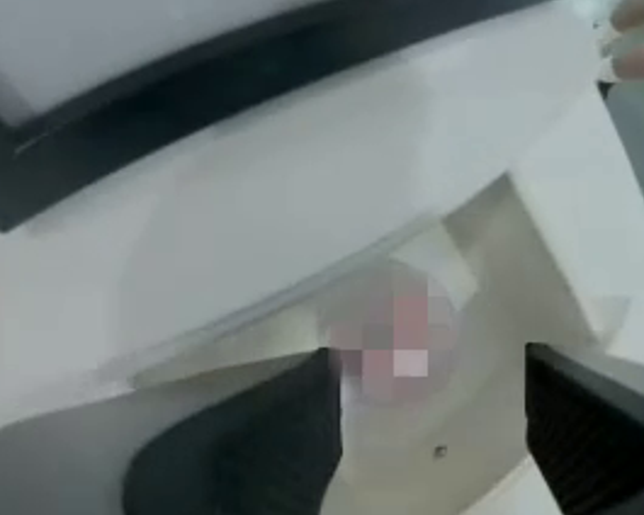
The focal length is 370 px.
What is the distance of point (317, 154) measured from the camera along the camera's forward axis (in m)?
0.075

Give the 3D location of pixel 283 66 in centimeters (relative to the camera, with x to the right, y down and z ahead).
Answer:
(-0.9, -3.4, 6.3)

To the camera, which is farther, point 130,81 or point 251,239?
point 251,239

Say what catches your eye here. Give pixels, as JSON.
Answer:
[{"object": "drawer floor", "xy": [482, 258]}]

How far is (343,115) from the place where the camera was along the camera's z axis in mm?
74

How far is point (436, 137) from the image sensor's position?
0.078 metres

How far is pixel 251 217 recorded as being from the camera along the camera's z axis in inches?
2.92

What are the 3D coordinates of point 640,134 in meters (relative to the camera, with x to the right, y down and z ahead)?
(1.492, -0.535, 1.234)

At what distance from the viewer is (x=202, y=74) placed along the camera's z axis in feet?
0.186

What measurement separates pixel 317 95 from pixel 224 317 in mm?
48

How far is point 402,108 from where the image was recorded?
76 millimetres

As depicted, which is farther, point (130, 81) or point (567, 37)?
point (567, 37)

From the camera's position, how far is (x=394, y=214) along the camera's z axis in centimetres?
7.9

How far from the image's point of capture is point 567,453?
2.68 inches

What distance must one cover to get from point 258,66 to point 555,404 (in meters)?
0.094

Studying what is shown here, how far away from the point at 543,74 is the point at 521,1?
0.022 metres

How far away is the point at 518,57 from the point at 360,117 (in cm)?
5.1
